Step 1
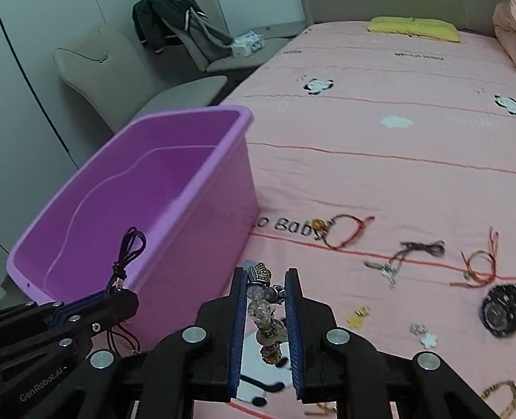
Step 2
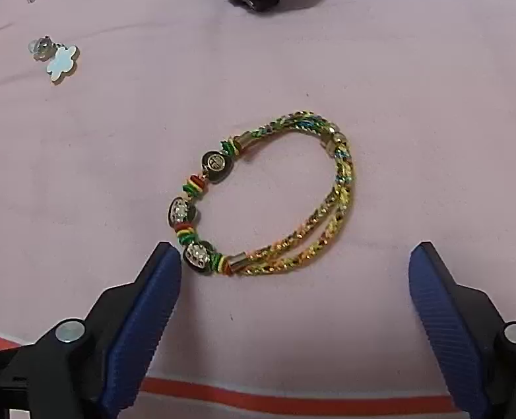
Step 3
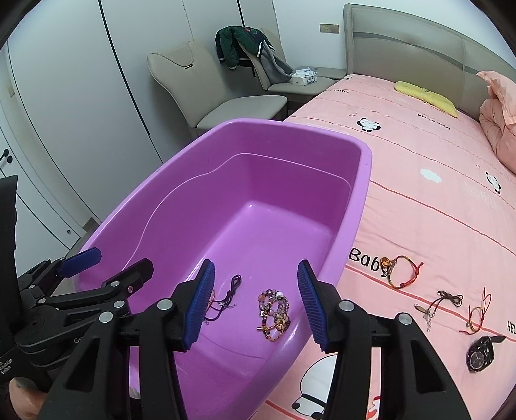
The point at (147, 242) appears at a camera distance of 26.3 centimeters.
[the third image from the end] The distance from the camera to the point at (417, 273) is 35.4 centimeters.
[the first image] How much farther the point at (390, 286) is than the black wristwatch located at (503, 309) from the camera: 10.9 centimeters.
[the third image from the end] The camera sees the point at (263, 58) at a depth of 126.2 centimeters.
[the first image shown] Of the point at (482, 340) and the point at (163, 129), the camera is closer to the point at (482, 340).
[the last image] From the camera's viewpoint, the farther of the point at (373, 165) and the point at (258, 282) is the point at (373, 165).
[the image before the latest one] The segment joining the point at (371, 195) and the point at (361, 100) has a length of 3.6 centimeters.
